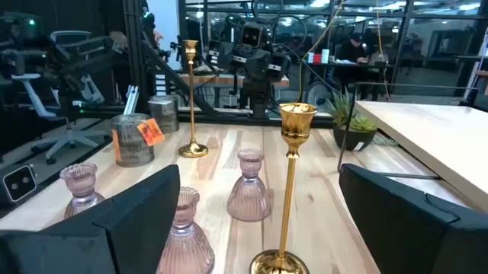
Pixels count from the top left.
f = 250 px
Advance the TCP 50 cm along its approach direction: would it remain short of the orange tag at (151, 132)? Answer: No.
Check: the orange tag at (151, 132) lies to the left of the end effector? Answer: Yes.
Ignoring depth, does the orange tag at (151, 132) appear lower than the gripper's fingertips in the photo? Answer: No.
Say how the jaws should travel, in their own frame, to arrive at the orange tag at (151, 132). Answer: Left 19.1 cm / down 11.0 cm / forward 36.3 cm.
